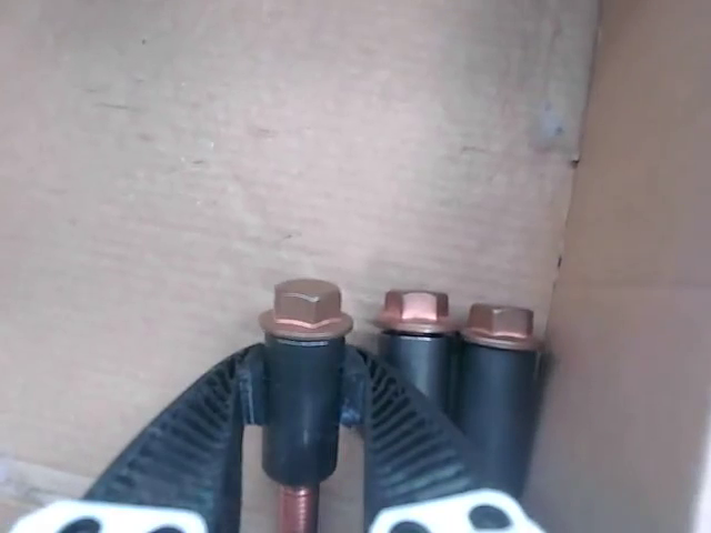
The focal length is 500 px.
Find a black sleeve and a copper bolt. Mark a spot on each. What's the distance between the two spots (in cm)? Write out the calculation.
Black sleeve: pixel (302, 405), depth ~ 11.4 cm
Copper bolt: pixel (308, 310), depth ~ 11.2 cm
Offset across the image ~ 2.2 cm
Depth offset = 11.4 - 11.2 = 0.2 cm
Distance = sqrt(offset across the image**2 + depth offset**2) = sqrt(2.2**2 + 0.2**2) = 2.2 cm
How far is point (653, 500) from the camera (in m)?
0.087
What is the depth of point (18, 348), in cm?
17.1
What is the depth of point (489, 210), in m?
0.157
